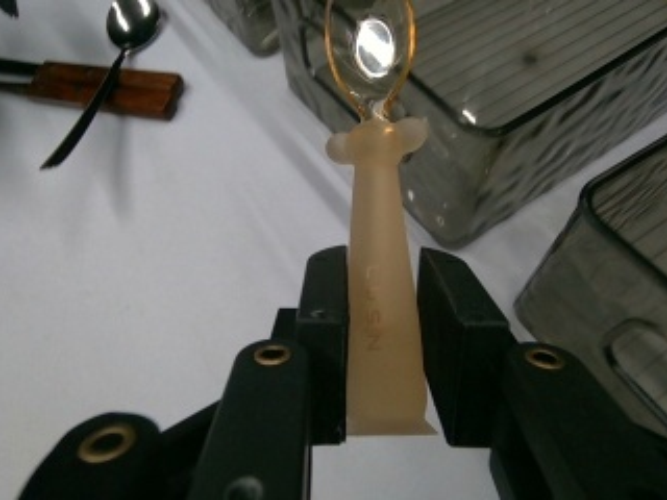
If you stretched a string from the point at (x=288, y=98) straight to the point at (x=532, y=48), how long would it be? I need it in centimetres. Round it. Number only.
15
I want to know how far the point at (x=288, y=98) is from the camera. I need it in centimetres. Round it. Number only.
27
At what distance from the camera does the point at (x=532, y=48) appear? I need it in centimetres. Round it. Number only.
27
